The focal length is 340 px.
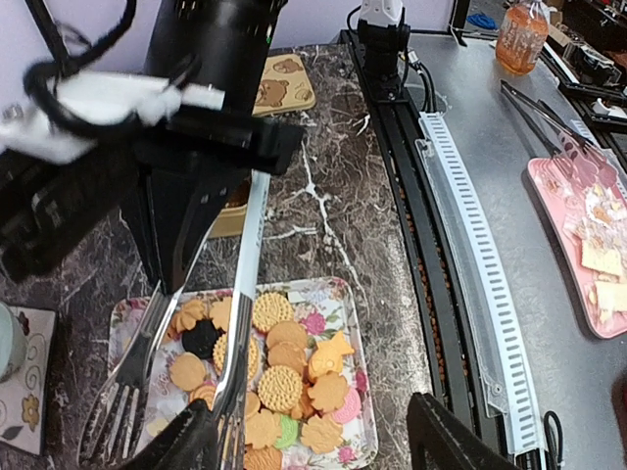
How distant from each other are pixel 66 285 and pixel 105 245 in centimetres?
8.7

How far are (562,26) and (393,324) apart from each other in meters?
3.651

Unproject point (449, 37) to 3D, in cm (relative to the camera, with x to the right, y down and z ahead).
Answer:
(35.8, -49.5, 68.5)

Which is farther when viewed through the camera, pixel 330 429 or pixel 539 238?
pixel 539 238

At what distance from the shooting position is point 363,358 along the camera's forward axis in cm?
33.0

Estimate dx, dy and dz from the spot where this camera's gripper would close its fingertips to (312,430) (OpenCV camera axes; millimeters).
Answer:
(4, 135, 200)

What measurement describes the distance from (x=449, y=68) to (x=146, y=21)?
702 millimetres

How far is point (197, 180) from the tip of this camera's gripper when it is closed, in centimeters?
9.1

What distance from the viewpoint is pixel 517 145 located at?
0.492 m

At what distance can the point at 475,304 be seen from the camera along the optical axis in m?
0.364

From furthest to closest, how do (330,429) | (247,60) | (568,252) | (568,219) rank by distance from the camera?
(568,219) > (568,252) > (330,429) > (247,60)

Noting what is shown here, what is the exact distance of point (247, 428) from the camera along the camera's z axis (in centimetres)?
28.9

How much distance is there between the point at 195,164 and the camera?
119mm

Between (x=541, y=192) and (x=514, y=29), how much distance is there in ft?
1.327

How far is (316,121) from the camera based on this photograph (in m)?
0.534

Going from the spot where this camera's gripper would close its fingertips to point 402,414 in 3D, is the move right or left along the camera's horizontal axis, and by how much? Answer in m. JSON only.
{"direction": "right", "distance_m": 0.023}

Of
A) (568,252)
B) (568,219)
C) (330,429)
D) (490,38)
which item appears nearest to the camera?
(330,429)

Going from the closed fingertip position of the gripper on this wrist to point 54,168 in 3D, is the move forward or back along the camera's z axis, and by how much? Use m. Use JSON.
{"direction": "back", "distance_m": 0.034}

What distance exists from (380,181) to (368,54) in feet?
0.862

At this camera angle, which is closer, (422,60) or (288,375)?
(288,375)

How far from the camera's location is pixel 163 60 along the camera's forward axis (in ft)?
0.374

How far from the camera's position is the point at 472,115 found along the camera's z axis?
532 millimetres

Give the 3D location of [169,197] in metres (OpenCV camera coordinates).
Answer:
(-0.054, -0.016, 0.126)

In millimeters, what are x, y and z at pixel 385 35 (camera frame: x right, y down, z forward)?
(129, -325, 468)

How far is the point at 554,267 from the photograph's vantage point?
378 millimetres

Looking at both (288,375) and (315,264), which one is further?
(315,264)

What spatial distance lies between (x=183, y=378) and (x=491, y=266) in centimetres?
39.1
